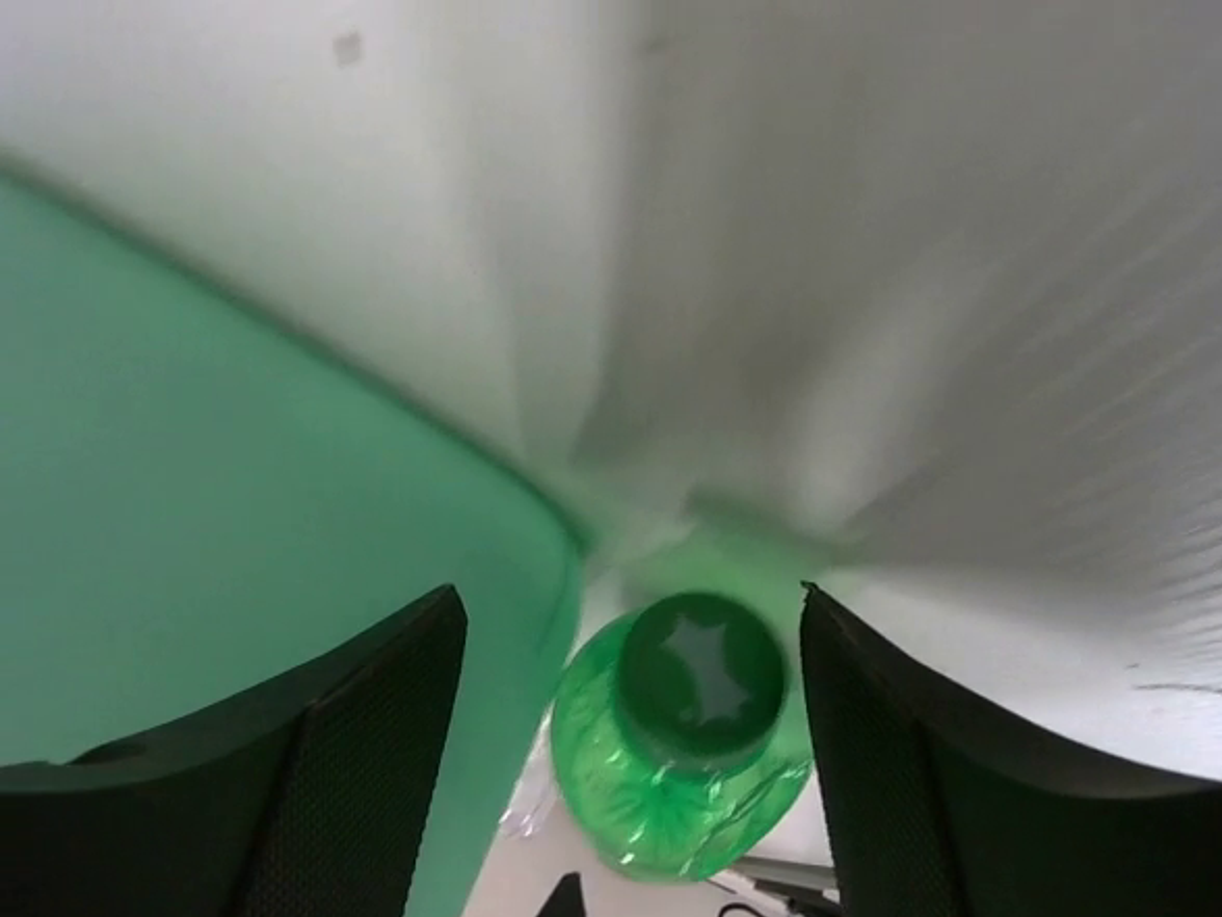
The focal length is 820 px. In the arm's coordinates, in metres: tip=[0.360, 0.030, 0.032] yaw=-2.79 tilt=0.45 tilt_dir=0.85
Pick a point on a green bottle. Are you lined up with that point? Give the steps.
Green bottle: pixel (672, 768)
Going straight down, the gripper lands at: (674, 513)
Error right in the picture ~ 0.018 m
Error up in the picture ~ -0.017 m
Picture right, in the arm's axes = (cos(yaw), sin(yaw)) = (cos(-2.79), sin(-2.79)) = (-0.939, -0.344)
Picture up, in the arm's axes = (-sin(yaw), cos(yaw)) = (0.344, -0.939)
Move = error right * picture right + error up * picture up = 0.018 * (-0.939, -0.344) + (-0.017) * (0.344, -0.939) = (-0.023, 0.010) m
New position = tip + move = (0.360, 0.030) + (-0.023, 0.010) = (0.337, 0.040) m
Length of the move = sqrt((-0.023)**2 + 0.010**2) = 0.025 m
Lined up (within 0.02 m)? 0.025 >= 0.02, so no
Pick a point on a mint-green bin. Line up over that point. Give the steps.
Mint-green bin: pixel (219, 504)
Going straight down, the gripper lands at: (674, 513)
Error right in the picture ~ -0.072 m
Error up in the picture ~ 0.014 m
Picture right, in the arm's axes = (cos(yaw), sin(yaw)) = (cos(-2.79), sin(-2.79)) = (-0.939, -0.344)
Picture up, in the arm's axes = (-sin(yaw), cos(yaw)) = (0.344, -0.939)
Move = error right * picture right + error up * picture up = -0.072 * (-0.939, -0.344) + 0.014 * (0.344, -0.939) = (0.072, 0.012) m
New position = tip + move = (0.360, 0.030) + (0.072, 0.012) = (0.432, 0.042) m
Length of the move = sqrt(0.072**2 + 0.012**2) = 0.073 m
Lined up before the move (within 0.02 m)? 0.073 >= 0.02, so no
